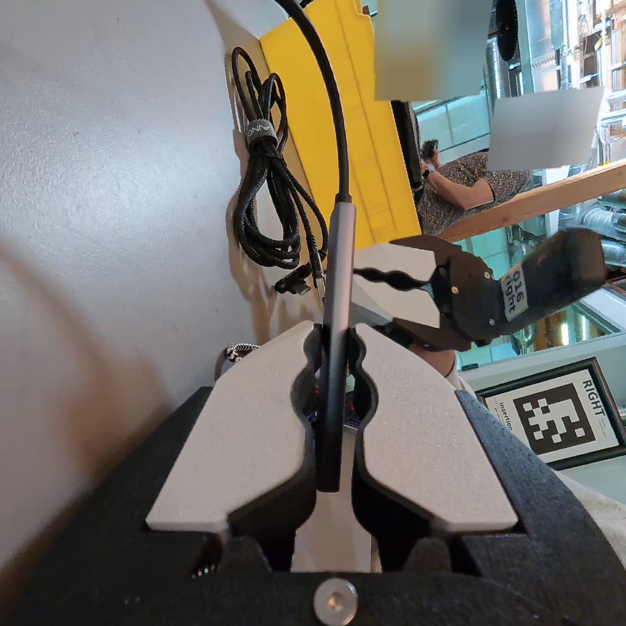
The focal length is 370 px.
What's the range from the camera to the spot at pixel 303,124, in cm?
Approx. 39.7 cm
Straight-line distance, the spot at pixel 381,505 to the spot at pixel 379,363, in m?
Approx. 0.043 m
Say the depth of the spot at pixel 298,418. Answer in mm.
Approx. 83 mm
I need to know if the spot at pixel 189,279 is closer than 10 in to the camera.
Yep
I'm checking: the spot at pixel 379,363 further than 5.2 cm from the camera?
Yep
